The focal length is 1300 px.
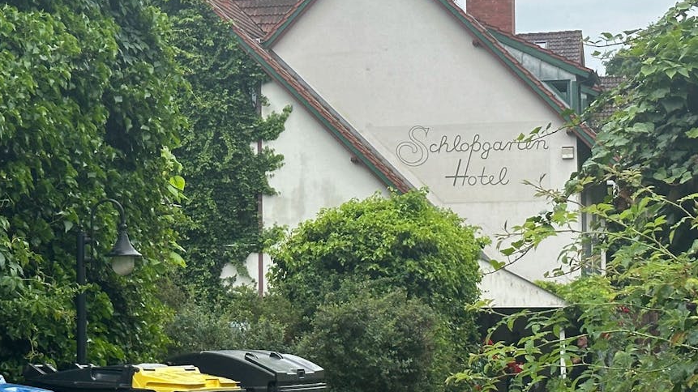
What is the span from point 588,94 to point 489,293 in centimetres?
692

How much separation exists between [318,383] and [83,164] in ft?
8.91

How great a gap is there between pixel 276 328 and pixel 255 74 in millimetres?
11551

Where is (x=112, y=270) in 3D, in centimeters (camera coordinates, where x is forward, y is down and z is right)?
(1127, 65, -206)

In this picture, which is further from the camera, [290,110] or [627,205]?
[290,110]

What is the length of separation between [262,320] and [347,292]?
4056 mm

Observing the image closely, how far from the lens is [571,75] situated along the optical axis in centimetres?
2927

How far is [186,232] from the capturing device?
25097mm

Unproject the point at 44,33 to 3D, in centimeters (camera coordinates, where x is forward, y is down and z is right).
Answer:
(1059, -134, -251)

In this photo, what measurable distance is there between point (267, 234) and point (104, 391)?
15941 mm

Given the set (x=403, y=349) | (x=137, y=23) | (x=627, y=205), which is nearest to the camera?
(x=627, y=205)

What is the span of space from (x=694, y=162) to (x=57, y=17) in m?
6.25

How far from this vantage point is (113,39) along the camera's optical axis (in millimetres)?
11581

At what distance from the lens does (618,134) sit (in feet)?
24.7

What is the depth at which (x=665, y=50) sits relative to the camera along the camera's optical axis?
23.9 feet

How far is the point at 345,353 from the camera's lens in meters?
15.5

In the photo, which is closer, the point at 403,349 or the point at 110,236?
the point at 110,236

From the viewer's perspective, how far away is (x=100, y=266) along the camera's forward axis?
11378 mm

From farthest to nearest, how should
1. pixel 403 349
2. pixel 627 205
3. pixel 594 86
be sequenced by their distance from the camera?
pixel 594 86, pixel 403 349, pixel 627 205

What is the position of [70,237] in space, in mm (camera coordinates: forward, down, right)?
(10895, 353, -2347)

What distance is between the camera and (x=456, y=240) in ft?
69.6

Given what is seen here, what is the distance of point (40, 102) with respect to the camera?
33.8 ft
